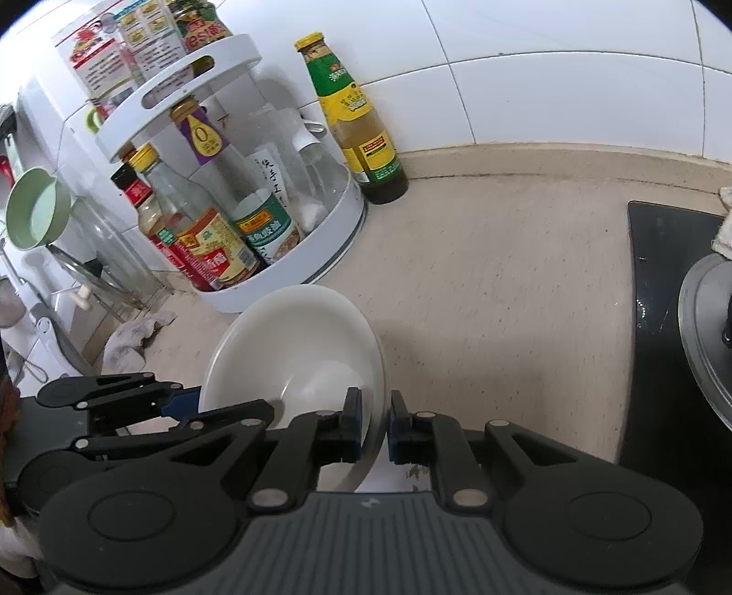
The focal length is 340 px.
The spot at 621,529 is how far from the camera?
[A] 0.058m
[B] 0.088m
[C] 0.134m
[D] 0.038m
Answer: [D]
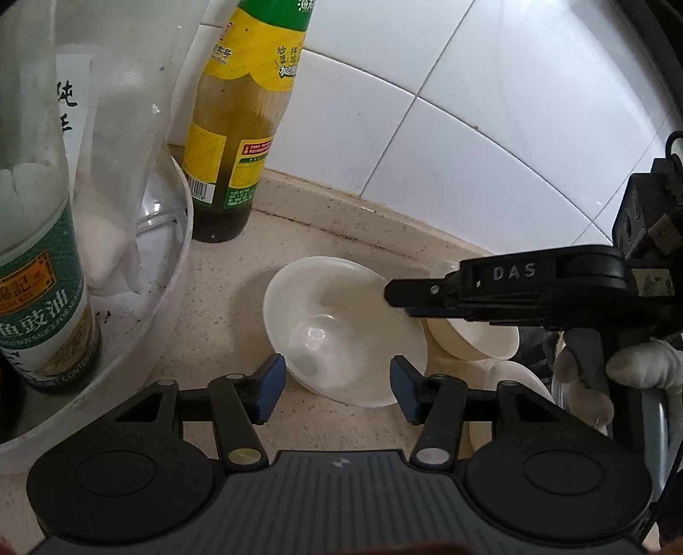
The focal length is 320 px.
The spot at 196,83 is how far from the camera?
[A] 0.660m
[B] 0.312m
[C] 0.454m
[D] 0.215m
Answer: [D]
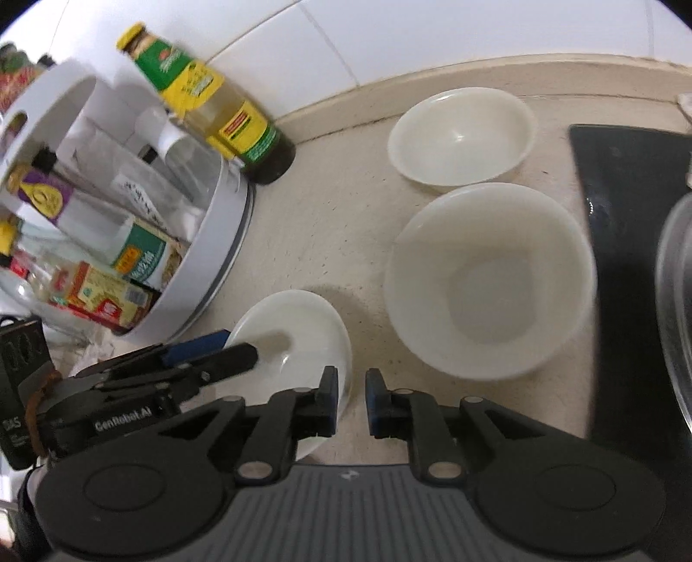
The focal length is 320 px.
The spot at 276,410 is how far from the camera?
[A] 0.086m
[B] 0.044m
[C] 0.167m
Answer: [A]
